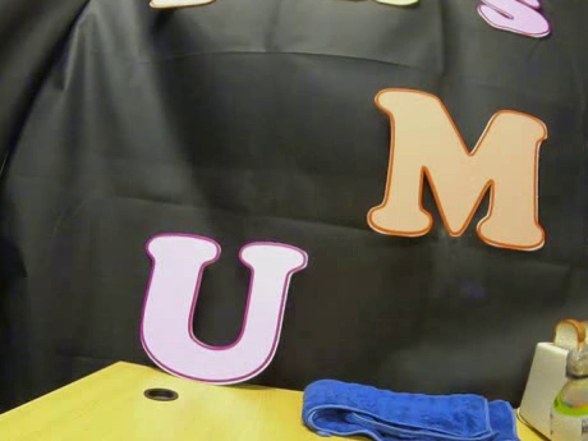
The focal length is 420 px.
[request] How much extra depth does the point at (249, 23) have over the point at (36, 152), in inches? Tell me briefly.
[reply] The point at (249, 23) is farther from the camera than the point at (36, 152) by 6.2 inches.
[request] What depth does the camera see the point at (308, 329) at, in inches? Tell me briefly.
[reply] In this image, the depth of the point at (308, 329) is roughly 27.6 inches.
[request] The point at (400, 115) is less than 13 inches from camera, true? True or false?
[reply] False
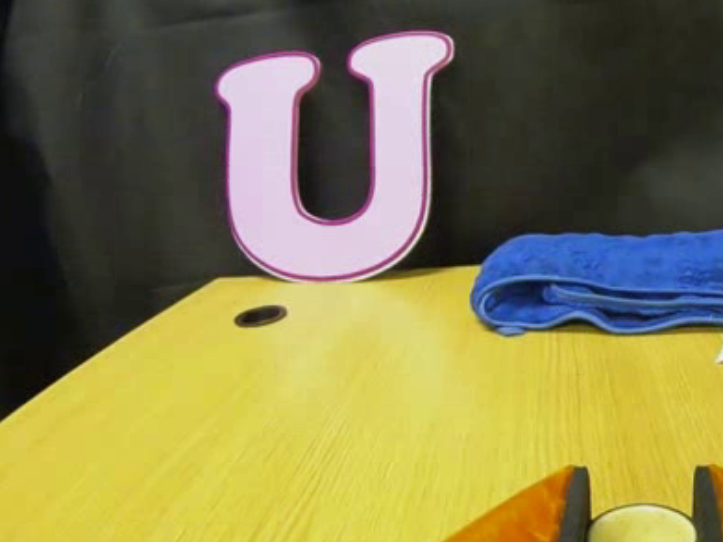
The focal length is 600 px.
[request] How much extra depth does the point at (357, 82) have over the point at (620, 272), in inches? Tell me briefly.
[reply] The point at (357, 82) is farther from the camera than the point at (620, 272) by 8.4 inches.
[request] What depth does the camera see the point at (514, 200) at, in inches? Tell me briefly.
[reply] In this image, the depth of the point at (514, 200) is roughly 24.8 inches.
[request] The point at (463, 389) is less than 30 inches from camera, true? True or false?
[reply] True
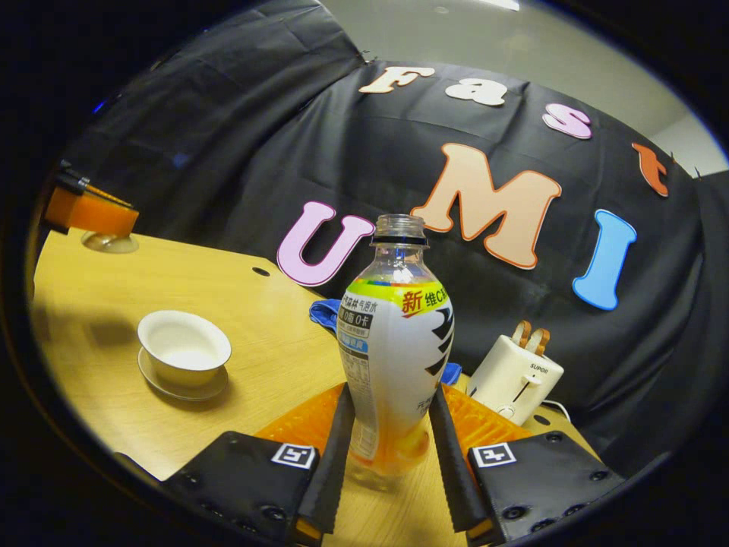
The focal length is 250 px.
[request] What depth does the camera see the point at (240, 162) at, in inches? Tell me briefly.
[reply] In this image, the depth of the point at (240, 162) is roughly 30.5 inches.
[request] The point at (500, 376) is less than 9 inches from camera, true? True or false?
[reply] False
